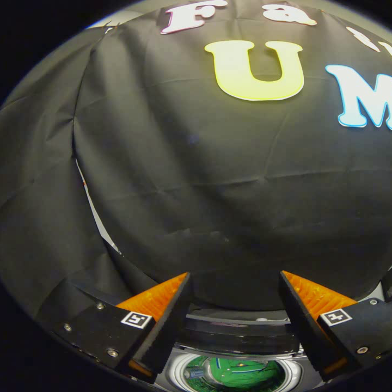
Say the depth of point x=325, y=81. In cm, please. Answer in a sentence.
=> The camera sees point x=325, y=81 at a depth of 34.9 cm.
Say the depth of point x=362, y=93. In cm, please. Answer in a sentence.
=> The camera sees point x=362, y=93 at a depth of 29.7 cm.
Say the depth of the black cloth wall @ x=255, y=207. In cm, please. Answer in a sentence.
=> The camera sees the black cloth wall @ x=255, y=207 at a depth of 54.1 cm.
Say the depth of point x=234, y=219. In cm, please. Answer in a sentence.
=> The camera sees point x=234, y=219 at a depth of 56.9 cm.
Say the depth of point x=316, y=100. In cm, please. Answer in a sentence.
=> The camera sees point x=316, y=100 at a depth of 39.0 cm.
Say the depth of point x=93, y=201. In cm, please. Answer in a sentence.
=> The camera sees point x=93, y=201 at a depth of 54.0 cm.
